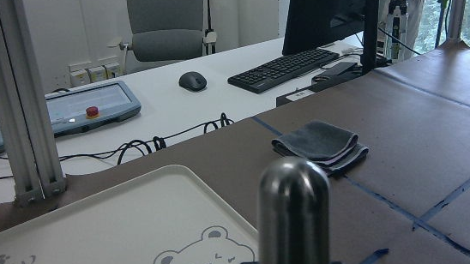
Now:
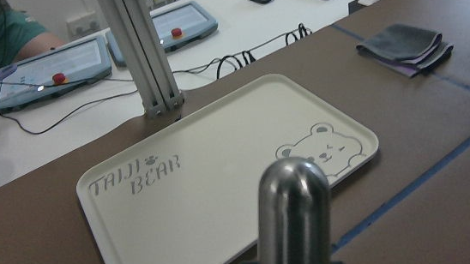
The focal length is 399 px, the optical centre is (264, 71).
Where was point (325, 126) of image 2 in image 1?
[219, 230]
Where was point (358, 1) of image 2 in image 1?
[287, 96]
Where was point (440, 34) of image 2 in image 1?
[356, 136]
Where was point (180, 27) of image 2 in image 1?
[98, 106]
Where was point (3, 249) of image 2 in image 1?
out of view
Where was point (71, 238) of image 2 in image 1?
out of view
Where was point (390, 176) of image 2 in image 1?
out of view
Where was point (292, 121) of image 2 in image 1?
[183, 221]
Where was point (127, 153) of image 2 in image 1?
out of view
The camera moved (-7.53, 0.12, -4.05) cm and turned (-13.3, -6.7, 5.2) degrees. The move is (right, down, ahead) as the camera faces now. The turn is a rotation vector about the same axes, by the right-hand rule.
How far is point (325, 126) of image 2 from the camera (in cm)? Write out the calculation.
In image 1: (219, 230)
Lens distortion: small
Without the rotation = (219, 230) rotated by (13.3, 6.7, -5.2) degrees = (277, 131)
Shift in x = 277 - 325 = -48 px
Pixels from centre = 277 - 264 = 13 px
Depth = (focal length * move right - pixels from centre * move ahead) / shift = (399 * (-7.53) - 13 * (-4.05)) / (-48) = (-3004.47 - (-52.65)) / (-48) = -2951.82 / (-48) = 61.5 cm
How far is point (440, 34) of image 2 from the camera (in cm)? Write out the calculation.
In image 1: (356, 136)
Lens distortion: small
Without the rotation = (356, 136) rotated by (13.3, 6.7, -5.2) degrees = (407, 32)
Shift in x = 407 - 440 = -33 px
Pixels from centre = 407 - 264 = 143 px
Depth = (focal length * move right - pixels from centre * move ahead) / shift = (399 * (-7.53) - 143 * (-4.05)) / (-33) = (-3004.47 - (-579.15)) / (-33) = -2425.32 / (-33) = 73.5 cm
